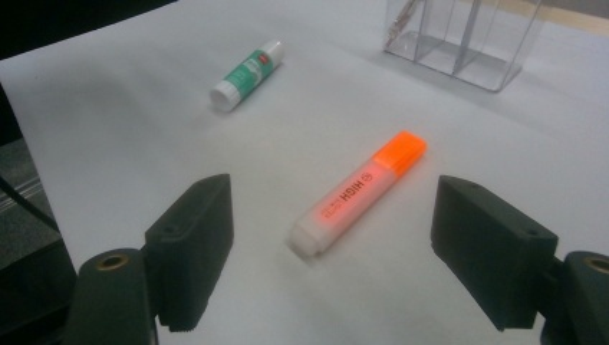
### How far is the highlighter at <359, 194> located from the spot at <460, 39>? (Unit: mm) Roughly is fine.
Approximately 178 millimeters.

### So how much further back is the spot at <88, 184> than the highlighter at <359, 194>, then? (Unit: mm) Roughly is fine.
Approximately 44 millimeters.

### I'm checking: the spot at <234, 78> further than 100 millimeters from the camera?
Yes.

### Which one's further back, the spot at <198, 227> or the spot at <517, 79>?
The spot at <517, 79>.

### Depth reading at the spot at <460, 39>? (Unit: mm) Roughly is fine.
Approximately 269 millimeters.

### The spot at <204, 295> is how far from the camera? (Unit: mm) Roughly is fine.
Approximately 75 millimeters.

